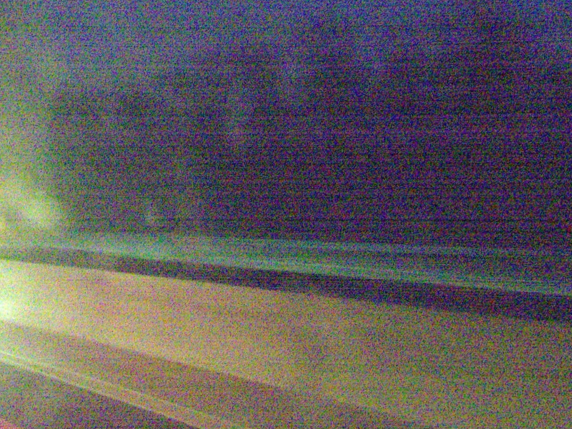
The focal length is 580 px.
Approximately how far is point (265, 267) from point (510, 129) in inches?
1916

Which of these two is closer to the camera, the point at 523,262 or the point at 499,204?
the point at 523,262

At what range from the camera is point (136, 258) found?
272 inches

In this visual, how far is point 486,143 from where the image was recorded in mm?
52465

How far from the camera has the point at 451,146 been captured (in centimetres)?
5255

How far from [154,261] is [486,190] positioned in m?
50.0

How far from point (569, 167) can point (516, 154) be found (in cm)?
2120

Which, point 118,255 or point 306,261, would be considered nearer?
point 306,261

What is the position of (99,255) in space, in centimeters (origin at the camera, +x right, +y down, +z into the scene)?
(-209, 45, 626)

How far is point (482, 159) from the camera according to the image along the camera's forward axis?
53192 mm

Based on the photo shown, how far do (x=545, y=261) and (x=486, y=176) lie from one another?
34.3m

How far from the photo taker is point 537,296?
14.4 feet

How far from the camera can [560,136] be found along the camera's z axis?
225ft

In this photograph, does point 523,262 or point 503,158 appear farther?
point 503,158

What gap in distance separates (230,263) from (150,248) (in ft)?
2.89

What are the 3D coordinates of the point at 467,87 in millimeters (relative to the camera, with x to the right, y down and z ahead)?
(15345, -10598, 51262)

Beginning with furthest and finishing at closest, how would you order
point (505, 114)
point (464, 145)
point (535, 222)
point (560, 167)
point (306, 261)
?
point (560, 167) > point (464, 145) > point (505, 114) > point (535, 222) > point (306, 261)

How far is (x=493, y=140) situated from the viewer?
2013 inches

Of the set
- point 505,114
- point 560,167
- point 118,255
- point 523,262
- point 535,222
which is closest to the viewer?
point 118,255

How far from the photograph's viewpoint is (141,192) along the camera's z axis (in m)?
2.54

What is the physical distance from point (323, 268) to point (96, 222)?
7009 cm

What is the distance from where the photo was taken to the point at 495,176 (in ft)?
173

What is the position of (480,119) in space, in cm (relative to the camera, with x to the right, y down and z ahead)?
(1630, -786, 5100)
